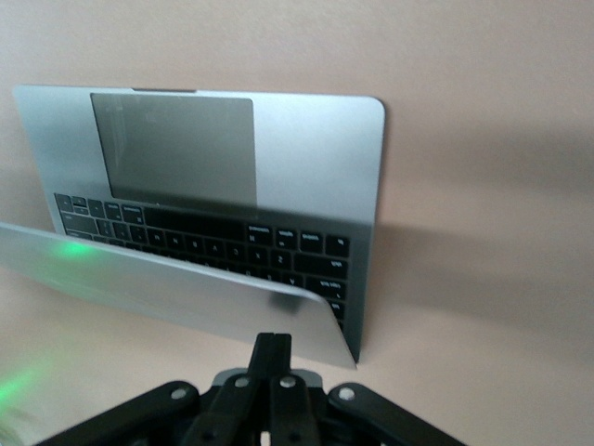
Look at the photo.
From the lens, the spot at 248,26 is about 0.220 m away.
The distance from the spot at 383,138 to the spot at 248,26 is 0.109 m.
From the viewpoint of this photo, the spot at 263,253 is 0.273 m away.
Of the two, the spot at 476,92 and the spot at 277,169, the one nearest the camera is the spot at 476,92.
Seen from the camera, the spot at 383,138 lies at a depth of 0.221 m.
